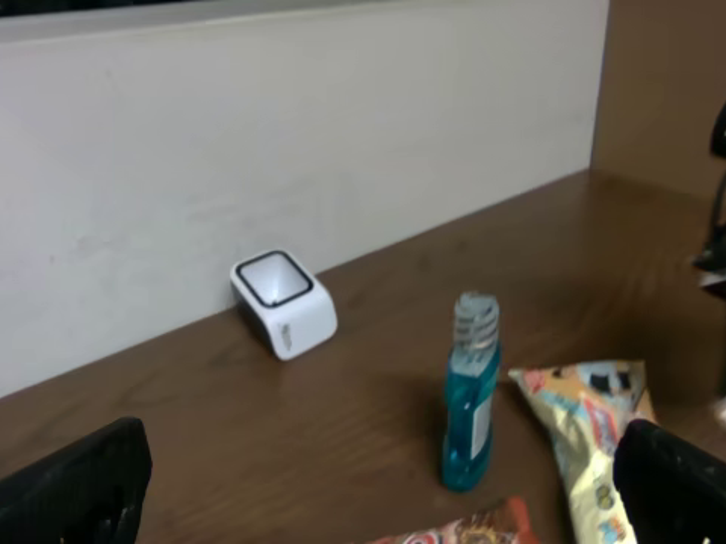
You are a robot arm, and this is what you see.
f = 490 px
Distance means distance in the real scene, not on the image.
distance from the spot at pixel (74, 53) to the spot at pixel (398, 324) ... 45.7 cm.
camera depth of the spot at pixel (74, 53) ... 49.2 cm.
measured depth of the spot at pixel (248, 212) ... 65.6 cm.
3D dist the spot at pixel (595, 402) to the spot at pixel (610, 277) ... 31.2 cm.
